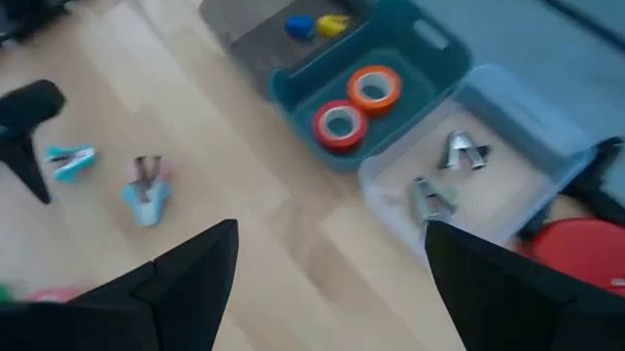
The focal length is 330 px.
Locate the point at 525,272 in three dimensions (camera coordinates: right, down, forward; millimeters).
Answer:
(45, 21, 71)

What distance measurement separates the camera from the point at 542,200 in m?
0.333

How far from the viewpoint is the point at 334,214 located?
395 millimetres

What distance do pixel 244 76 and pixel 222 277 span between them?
415 millimetres

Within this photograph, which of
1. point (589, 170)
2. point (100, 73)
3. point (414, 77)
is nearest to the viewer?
point (589, 170)

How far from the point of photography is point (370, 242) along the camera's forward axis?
38.3cm

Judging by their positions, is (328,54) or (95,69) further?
(95,69)

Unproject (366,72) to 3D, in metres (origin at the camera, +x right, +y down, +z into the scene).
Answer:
(0.067, -0.130, 0.424)

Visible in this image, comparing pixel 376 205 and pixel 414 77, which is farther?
pixel 414 77

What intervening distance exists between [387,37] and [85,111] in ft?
1.400

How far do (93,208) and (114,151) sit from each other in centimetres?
7.8

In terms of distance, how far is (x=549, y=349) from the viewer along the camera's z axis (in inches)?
2.42

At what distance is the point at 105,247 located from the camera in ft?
1.292

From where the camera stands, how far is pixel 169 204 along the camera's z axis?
1.338 ft

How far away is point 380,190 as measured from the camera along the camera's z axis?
401 millimetres

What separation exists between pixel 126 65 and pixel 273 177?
0.286 meters

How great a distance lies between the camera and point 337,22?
0.469 m

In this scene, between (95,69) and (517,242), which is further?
(95,69)

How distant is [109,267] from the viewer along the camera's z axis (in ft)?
1.265

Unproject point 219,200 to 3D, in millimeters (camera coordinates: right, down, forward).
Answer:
(-114, 30, 407)

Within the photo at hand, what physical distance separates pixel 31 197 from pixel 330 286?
0.398 m

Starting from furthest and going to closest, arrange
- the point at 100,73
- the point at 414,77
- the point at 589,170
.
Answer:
1. the point at 100,73
2. the point at 414,77
3. the point at 589,170

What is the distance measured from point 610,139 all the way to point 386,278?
29.2 centimetres
